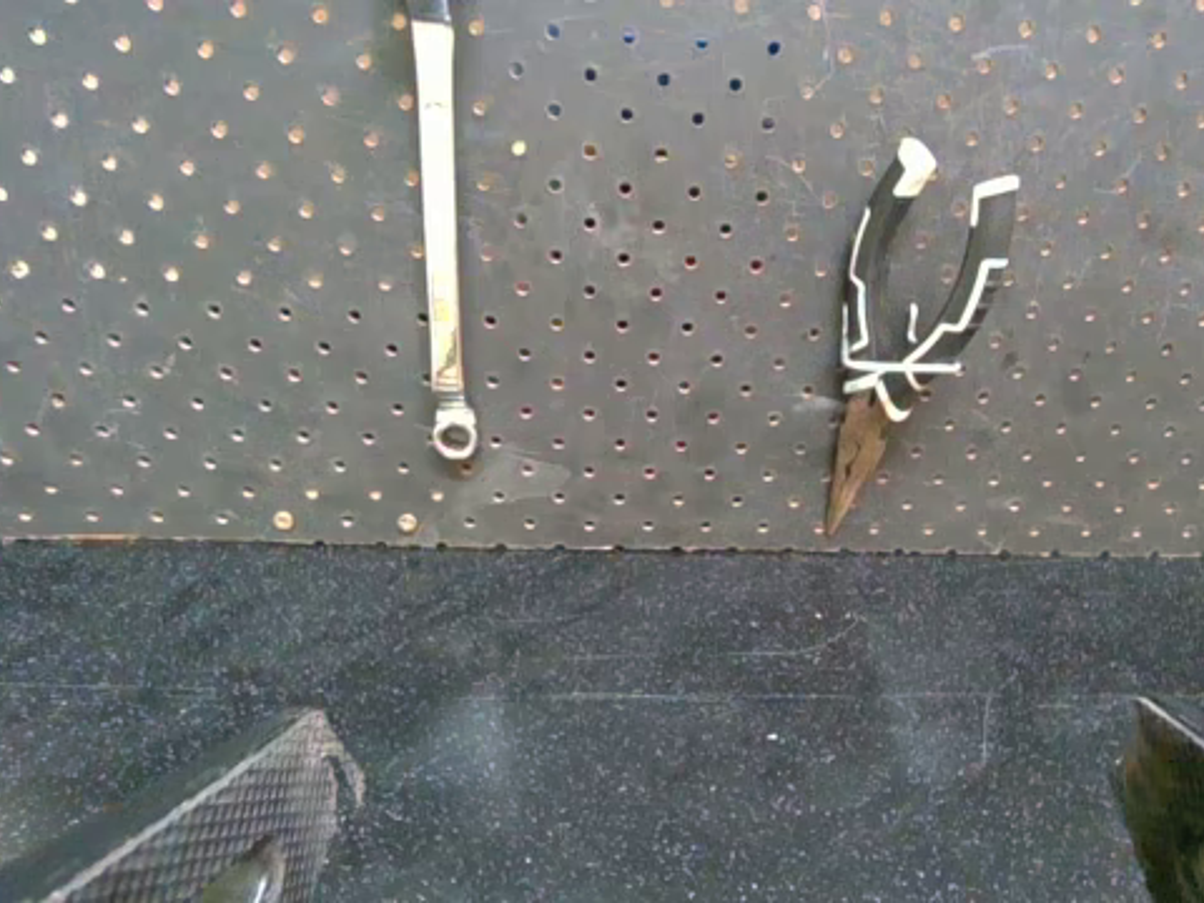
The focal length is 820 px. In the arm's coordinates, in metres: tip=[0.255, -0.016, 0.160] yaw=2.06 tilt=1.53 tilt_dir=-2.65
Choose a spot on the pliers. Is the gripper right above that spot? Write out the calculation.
Pliers: pixel (889, 367)
Spot straight below the gripper: below the image
Gap right in the image: about 0.062 m
Gap up in the image: about 0.240 m
Image right, in the arm's axes = (cos(yaw), sin(yaw)) = (cos(2.06), sin(2.06)) = (-0.470, 0.883)
Image up, in the arm's axes = (-sin(yaw), cos(yaw)) = (-0.883, -0.470)
Move = gap right * image right + gap up * image up = 0.062 * (-0.470, 0.883) + 0.240 * (-0.883, -0.470) = (-0.241, -0.058) m
Goal = tip + move = (0.255, -0.016) + (-0.241, -0.058) = (0.014, -0.074) m
Length of the move = sqrt((-0.241)^2 + (-0.058)^2) = 0.248 m
Lined up (within 0.02 m)? 0.248 >= 0.02, so no
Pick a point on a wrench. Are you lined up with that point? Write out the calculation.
Wrench: pixel (455, 435)
Spot straight below the gripper: below the image
Gap right in the image: about -0.114 m
Gap up in the image: about 0.228 m
Image right, in the arm's axes = (cos(yaw), sin(yaw)) = (cos(2.06), sin(2.06)) = (-0.470, 0.883)
Image up, in the arm's axes = (-sin(yaw), cos(yaw)) = (-0.883, -0.470)
Move = gap right * image right + gap up * image up = -0.114 * (-0.470, 0.883) + 0.228 * (-0.883, -0.470) = (-0.148, -0.208) m
Goal = tip + move = (0.255, -0.016) + (-0.148, -0.208) = (0.107, -0.224) m
Length of the move = sqrt((-0.148)^2 + (-0.208)^2) = 0.255 m
Lined up (within 0.02 m)? 0.255 >= 0.02, so no
